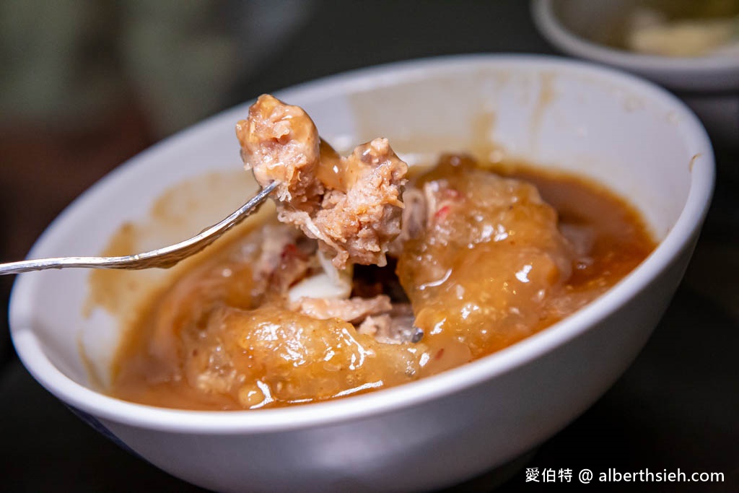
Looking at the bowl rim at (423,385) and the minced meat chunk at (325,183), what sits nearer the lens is the bowl rim.
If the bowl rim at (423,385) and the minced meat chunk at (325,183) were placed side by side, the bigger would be the bowl rim.
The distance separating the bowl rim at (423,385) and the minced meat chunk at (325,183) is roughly 2in.
